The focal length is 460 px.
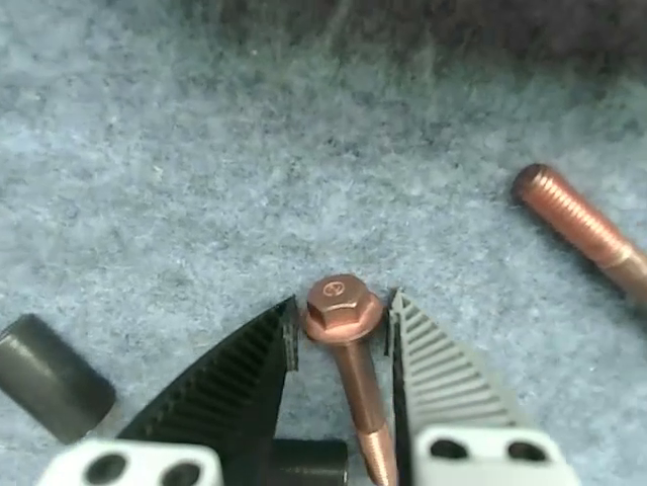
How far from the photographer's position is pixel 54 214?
0.371 ft

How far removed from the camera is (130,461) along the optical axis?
7.2cm

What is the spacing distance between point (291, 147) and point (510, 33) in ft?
0.17

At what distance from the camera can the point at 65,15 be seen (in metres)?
0.10

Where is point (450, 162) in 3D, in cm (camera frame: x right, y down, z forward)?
(3.0, -1.9, 10.7)

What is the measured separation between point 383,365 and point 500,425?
2.06 inches

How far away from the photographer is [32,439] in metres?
0.14

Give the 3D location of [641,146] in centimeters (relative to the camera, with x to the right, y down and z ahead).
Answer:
(7.3, -2.2, 10.5)

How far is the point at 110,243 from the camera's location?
116 mm

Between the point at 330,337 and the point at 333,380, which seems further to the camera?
the point at 333,380

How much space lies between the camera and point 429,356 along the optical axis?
97 millimetres

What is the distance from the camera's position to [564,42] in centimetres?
9.7

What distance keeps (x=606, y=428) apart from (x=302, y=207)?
0.378 ft

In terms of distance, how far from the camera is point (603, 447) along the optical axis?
14.2 centimetres

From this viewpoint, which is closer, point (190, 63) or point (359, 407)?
point (190, 63)

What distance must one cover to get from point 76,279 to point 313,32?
86 mm
